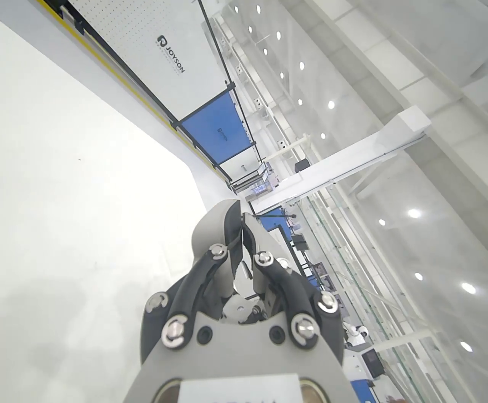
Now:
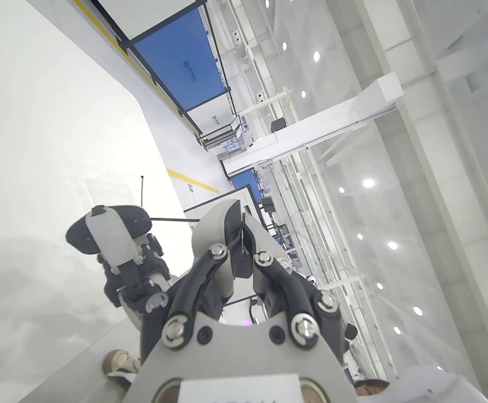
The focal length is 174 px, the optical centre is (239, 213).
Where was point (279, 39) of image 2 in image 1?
[294, 98]
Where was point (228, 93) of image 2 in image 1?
[253, 145]
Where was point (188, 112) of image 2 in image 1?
[220, 165]
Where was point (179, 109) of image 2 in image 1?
[213, 163]
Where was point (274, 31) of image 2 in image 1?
[290, 93]
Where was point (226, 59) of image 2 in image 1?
[250, 120]
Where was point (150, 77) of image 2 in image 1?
[192, 143]
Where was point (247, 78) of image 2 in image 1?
[269, 131]
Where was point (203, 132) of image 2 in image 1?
[232, 179]
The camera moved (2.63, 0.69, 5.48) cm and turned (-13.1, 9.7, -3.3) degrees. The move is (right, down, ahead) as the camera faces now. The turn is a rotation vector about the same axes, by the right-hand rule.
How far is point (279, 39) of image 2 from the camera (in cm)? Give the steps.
Match in image 1: (294, 98)
Lens distortion: small
Without the rotation = (294, 98) rotated by (13.1, -9.7, 3.3) degrees = (279, 41)
Parallax in y = 41 - 39 = 2 px, too small to triangulate
Depth by eye ≈ 369.6 cm
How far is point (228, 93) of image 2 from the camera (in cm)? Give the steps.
Match in image 1: (253, 145)
Lens distortion: small
Without the rotation = (253, 145) rotated by (13.1, -9.7, 3.3) degrees = (229, 94)
Parallax in x = 229 - 228 = 1 px, too small to triangulate
Depth by eye ≈ 275.1 cm
